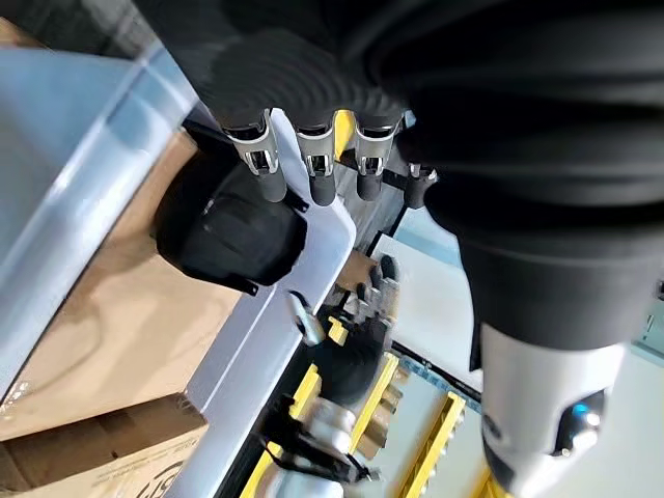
From this vantage point, how far off is the surface at (120, 358) (centimetres)? Format: JSON
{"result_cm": 34.5}
Check: the surface at (147, 473) nearer than 100 centimeters to camera? Format: JSON
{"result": true}
Distance of the surface at (76, 427) from the lens (centimetres)? Format: JSON
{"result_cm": 34.3}
Say which is nearer to the lens: the surface at (66, 381) or the surface at (465, 249). Format: JSON
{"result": "surface at (465, 249)"}
Determine whether the surface at (38, 366) is positioned farther from the camera than the surface at (559, 426). Format: JSON
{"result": true}
